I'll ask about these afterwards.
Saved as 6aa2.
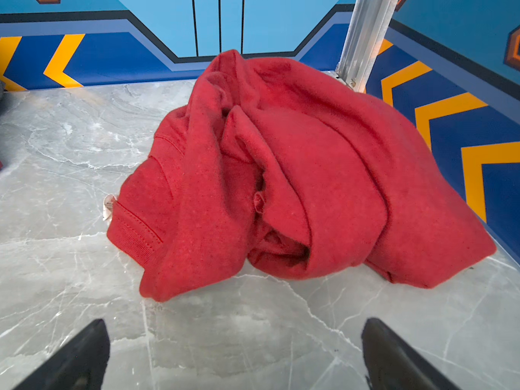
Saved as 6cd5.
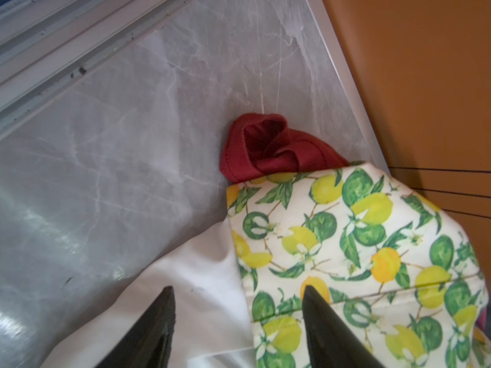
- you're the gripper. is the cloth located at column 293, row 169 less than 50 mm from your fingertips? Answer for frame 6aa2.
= no
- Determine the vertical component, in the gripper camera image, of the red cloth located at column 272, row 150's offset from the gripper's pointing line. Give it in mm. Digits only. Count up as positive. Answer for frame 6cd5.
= 36
